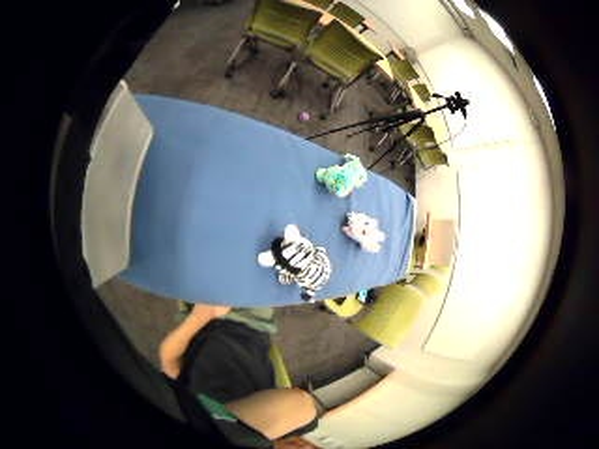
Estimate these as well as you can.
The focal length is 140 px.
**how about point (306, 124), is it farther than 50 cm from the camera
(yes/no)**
yes

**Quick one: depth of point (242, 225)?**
~28.7 cm

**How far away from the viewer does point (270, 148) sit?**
~31.3 cm

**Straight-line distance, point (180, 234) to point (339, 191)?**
~37.2 cm

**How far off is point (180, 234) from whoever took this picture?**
~22.4 cm

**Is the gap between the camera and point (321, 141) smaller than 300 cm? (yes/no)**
yes

